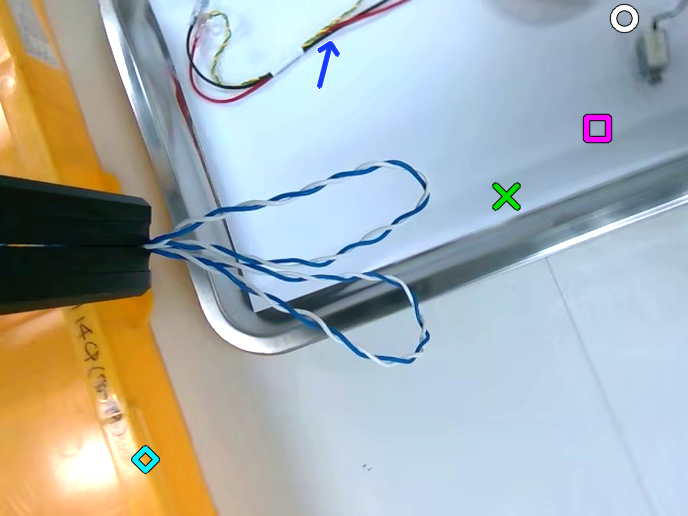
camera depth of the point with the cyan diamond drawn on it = 7.7 in.
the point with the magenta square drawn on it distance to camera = 9.3 in.
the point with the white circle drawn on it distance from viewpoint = 9.3 in.
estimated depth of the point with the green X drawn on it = 9.5 in.
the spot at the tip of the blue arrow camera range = 10.2 in.
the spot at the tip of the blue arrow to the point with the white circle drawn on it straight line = 6.6 in.
